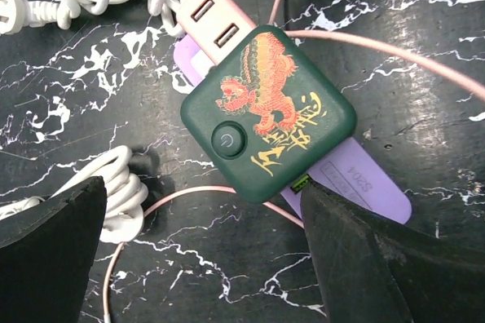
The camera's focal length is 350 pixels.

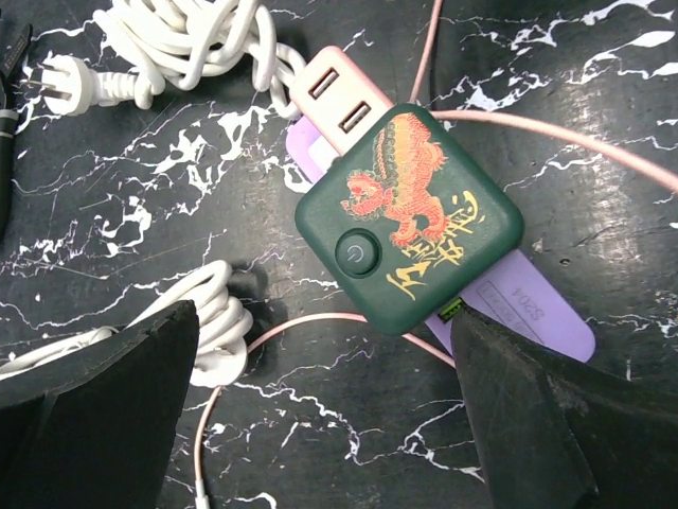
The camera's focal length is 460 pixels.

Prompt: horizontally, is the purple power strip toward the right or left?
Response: right

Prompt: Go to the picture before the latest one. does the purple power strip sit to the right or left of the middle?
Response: right

